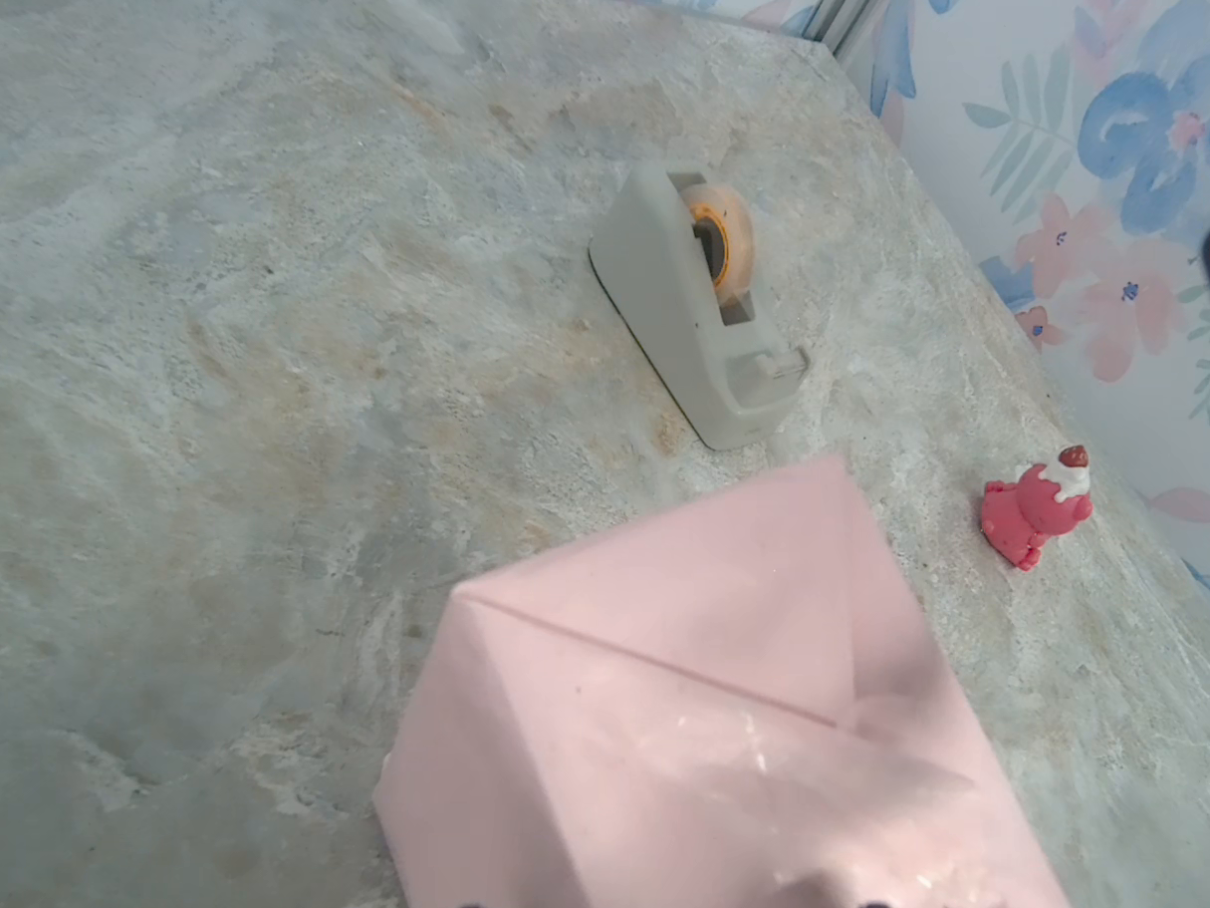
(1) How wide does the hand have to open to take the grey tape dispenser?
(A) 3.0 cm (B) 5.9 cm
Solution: B
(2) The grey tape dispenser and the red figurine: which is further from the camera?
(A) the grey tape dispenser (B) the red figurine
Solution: B
